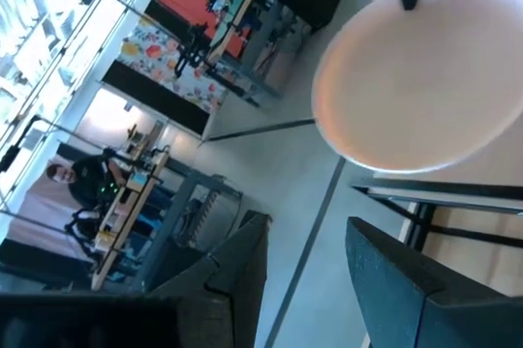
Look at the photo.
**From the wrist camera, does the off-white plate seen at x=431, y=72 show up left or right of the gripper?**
right

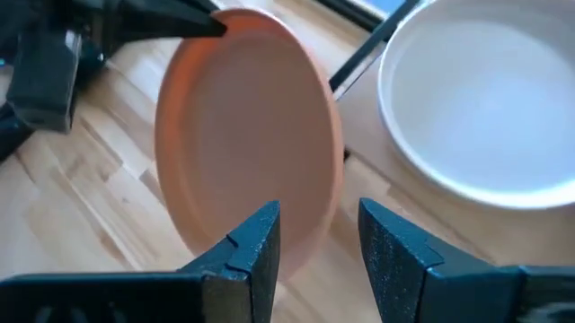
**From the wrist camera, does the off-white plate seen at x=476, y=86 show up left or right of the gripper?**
right

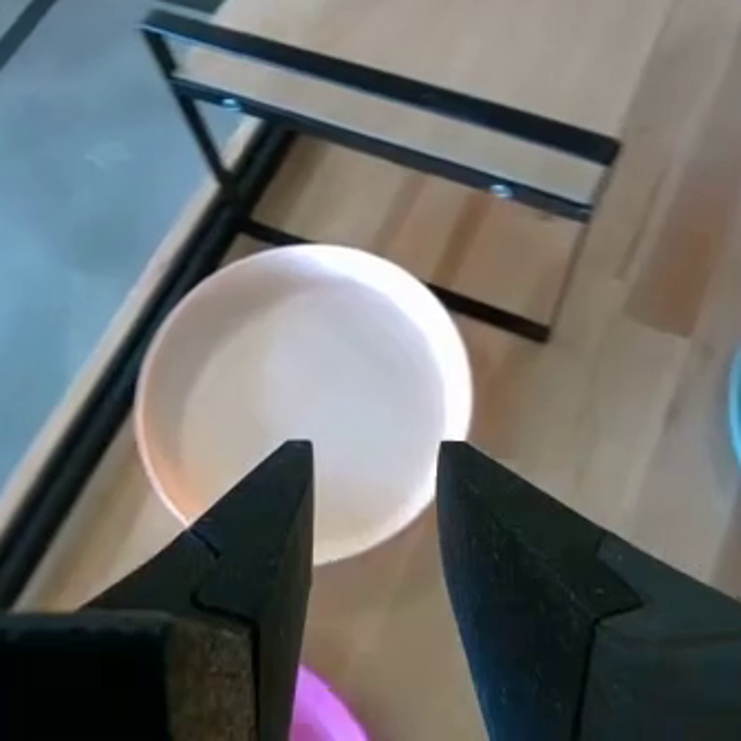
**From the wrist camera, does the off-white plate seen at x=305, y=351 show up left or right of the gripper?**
left

